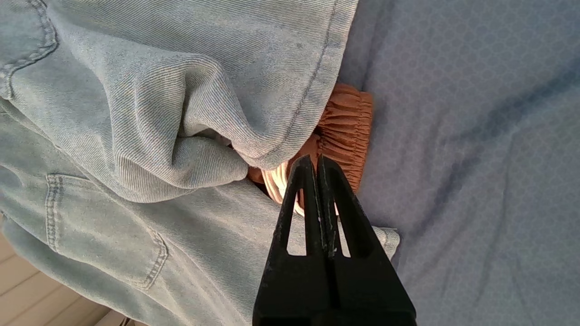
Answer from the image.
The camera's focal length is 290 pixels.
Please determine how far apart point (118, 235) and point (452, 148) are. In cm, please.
35.2 centimeters
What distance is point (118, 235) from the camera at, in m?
Depth: 0.332 meters.
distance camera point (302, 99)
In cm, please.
The depth is 18.7 centimeters.
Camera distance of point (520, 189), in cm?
Estimated at 21.2 centimeters.
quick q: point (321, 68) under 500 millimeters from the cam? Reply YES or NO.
YES.
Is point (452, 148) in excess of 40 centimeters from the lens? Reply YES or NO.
NO.
